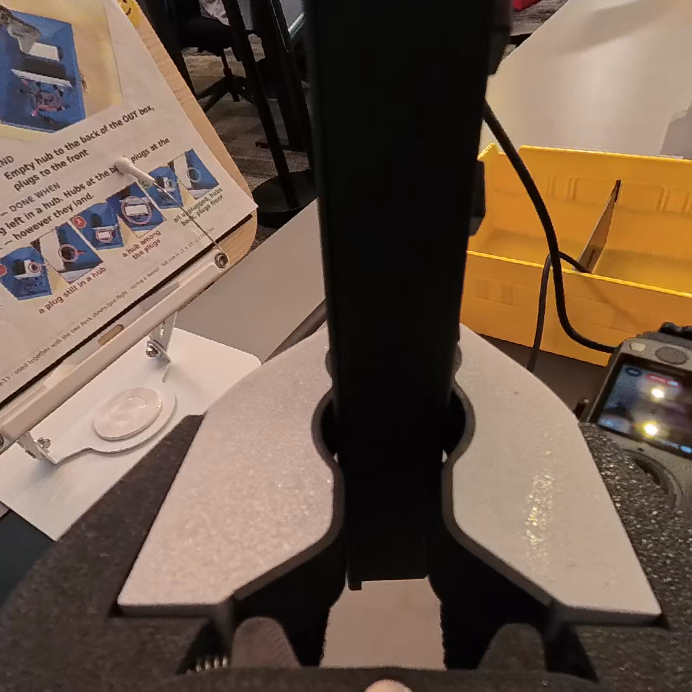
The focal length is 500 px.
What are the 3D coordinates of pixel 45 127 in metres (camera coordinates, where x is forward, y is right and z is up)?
(0.343, -0.188, 0.138)

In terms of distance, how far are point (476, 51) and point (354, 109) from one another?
0.050 ft

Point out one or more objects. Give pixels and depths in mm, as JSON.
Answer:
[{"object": "yellow bin", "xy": [628, 247], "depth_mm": 526}]

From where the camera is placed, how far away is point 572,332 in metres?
0.40

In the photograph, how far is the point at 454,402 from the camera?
9.8cm

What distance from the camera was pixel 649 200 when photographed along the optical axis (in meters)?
0.49

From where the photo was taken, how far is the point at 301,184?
90.30 inches

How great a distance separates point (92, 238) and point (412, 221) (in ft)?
1.13

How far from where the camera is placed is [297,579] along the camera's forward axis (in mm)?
68

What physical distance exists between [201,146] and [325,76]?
1.293 feet

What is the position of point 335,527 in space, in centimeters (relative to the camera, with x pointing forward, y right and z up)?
(7.2, -0.1, -2.7)

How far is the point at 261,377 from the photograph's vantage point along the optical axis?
106 millimetres

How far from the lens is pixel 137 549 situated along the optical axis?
0.233 ft

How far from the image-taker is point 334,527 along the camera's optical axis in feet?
0.24
